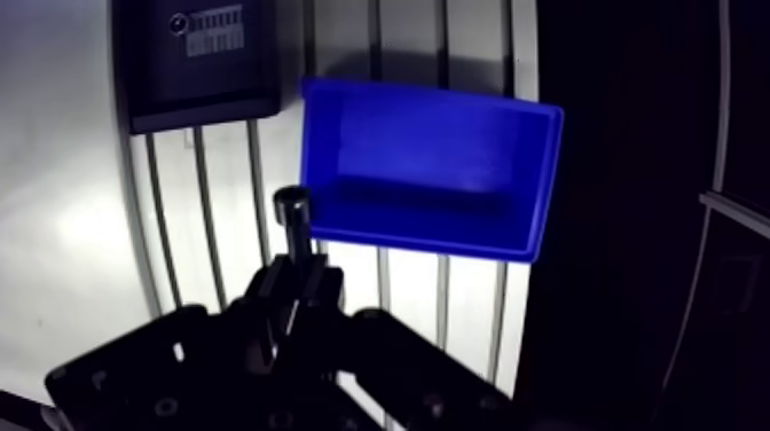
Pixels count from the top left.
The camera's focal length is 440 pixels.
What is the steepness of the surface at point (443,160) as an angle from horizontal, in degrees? 4
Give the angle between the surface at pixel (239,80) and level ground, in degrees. 2
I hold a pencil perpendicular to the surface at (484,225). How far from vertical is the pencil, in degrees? 86
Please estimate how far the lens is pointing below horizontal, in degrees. 73
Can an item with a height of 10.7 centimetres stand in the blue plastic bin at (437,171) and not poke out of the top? No.
